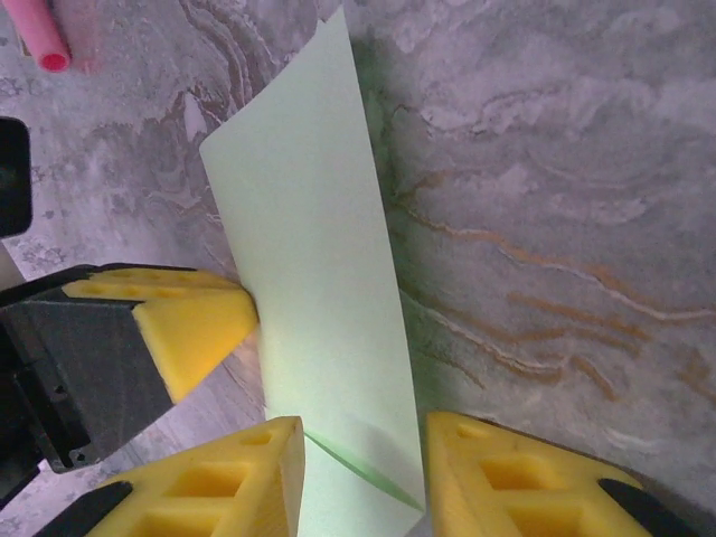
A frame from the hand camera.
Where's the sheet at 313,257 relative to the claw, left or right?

left

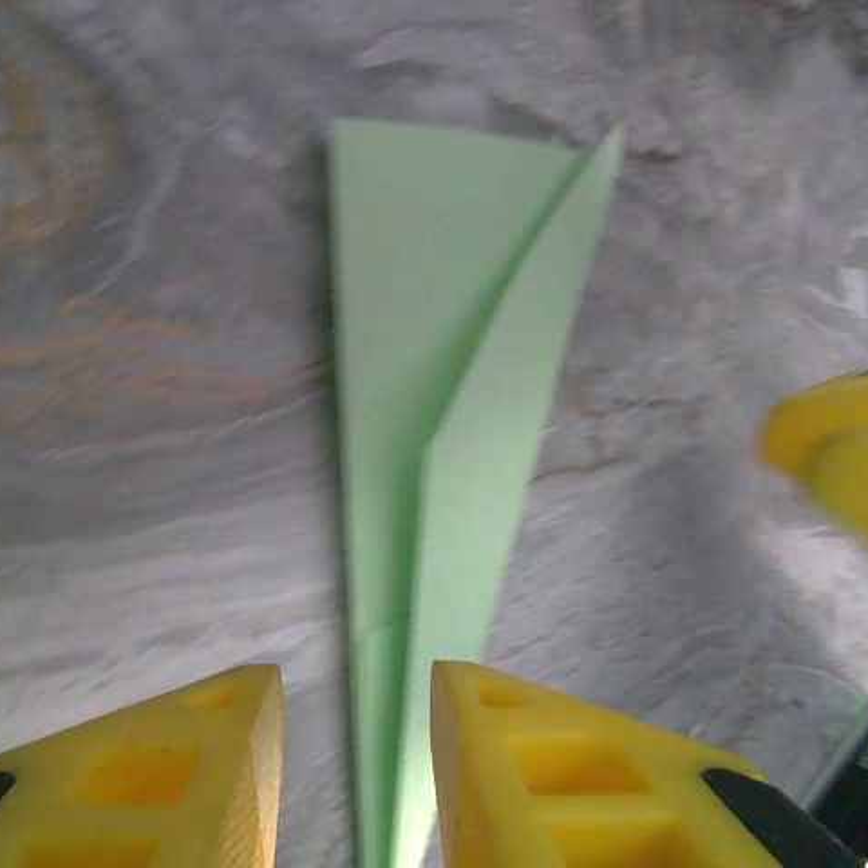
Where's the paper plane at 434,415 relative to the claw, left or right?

right

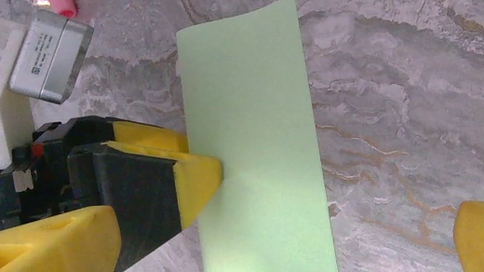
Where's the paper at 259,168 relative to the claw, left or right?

left

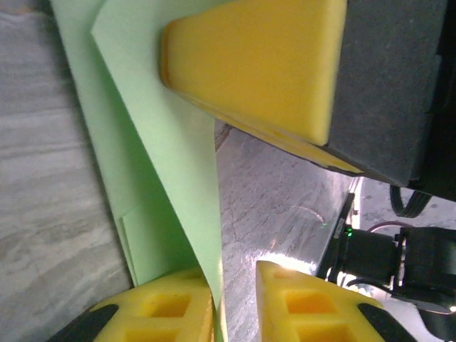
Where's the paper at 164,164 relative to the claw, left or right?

left

